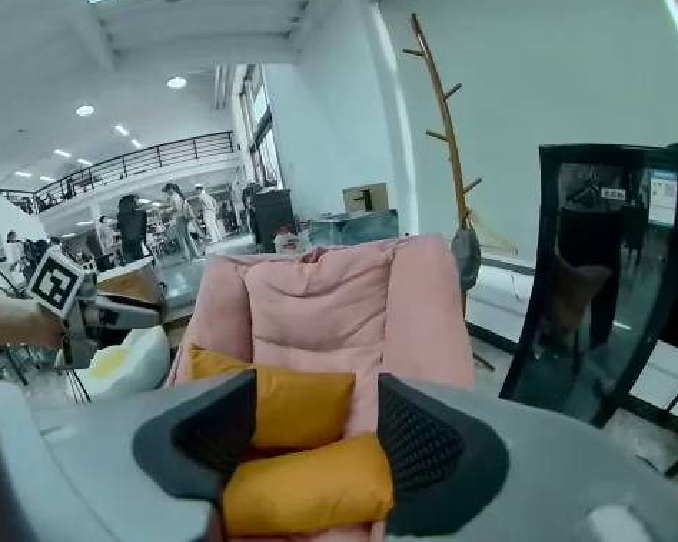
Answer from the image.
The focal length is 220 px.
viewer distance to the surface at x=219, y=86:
10.9 feet
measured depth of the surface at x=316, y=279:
1.6 feet
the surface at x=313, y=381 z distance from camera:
1.4 feet
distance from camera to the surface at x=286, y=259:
1.8 feet
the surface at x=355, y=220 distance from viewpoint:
4.4 feet
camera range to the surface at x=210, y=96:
10.9 feet
